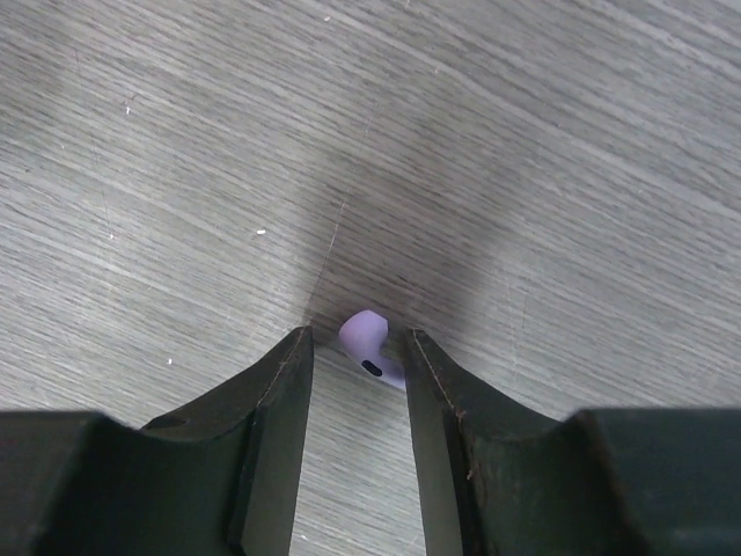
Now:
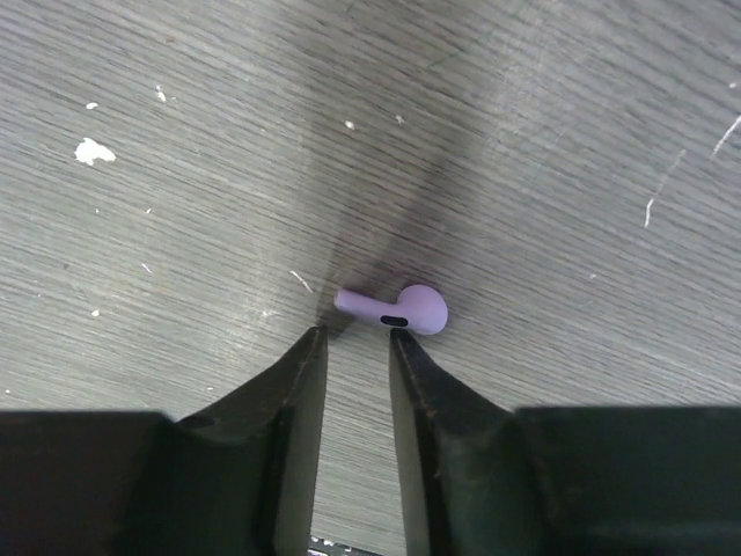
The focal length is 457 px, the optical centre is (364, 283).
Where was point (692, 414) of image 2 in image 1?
on the gripper
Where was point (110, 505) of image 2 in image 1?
on the gripper
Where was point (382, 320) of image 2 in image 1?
moved
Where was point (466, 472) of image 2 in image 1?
on the gripper
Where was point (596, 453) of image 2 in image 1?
on the gripper
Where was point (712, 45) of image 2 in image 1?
out of view
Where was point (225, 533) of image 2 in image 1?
on the gripper
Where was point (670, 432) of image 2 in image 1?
on the gripper
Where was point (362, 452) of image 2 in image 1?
out of view
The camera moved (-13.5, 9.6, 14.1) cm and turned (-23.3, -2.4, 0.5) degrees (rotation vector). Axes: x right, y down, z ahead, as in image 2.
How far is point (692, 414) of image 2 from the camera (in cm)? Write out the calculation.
In image 1: it moves with the camera, so can't triangulate
Depth by eye ≈ 3.4 cm
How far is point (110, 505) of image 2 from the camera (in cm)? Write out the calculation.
In image 1: it moves with the camera, so can't triangulate
Depth by eye ≈ 3.2 cm
